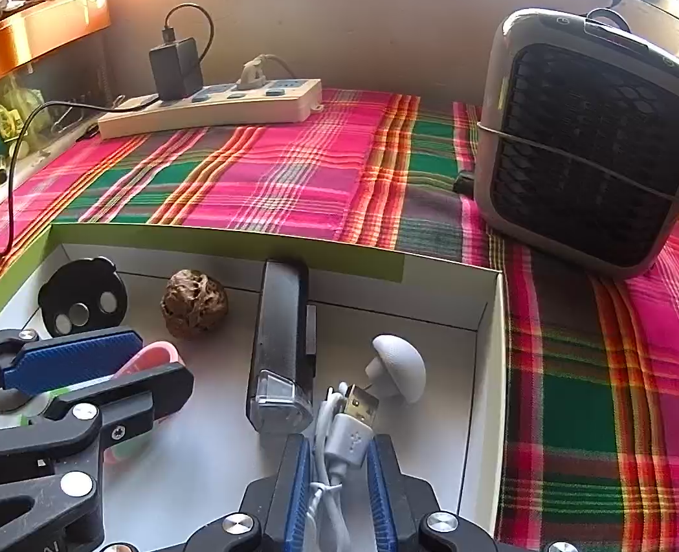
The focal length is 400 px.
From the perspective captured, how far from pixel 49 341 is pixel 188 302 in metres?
0.06

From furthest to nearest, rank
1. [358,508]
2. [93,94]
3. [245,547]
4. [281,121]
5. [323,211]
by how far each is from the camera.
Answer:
[93,94] > [281,121] > [323,211] > [358,508] > [245,547]

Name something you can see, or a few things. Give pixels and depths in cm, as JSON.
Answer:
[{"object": "white USB plug", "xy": [352, 431], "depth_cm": 12.0}]

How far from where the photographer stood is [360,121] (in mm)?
356

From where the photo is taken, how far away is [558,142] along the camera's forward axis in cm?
16.6

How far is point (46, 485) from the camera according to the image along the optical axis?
0.195 feet

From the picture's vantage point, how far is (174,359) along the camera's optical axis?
0.453 feet

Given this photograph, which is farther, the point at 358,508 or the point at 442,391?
the point at 442,391

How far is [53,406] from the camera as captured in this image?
0.281 ft

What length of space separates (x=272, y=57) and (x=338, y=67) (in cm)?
9.8

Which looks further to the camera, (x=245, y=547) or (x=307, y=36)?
(x=307, y=36)

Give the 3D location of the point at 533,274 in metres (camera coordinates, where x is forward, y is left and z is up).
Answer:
(0.198, -0.104, 0.004)

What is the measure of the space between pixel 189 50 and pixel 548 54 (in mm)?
365

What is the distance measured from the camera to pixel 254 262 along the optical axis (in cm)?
17.4

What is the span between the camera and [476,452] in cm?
11.4

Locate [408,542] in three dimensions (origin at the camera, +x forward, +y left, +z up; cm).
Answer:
(6.6, -1.4, -5.2)

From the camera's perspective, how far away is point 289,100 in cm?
34.4

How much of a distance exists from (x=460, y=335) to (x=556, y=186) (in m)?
0.09
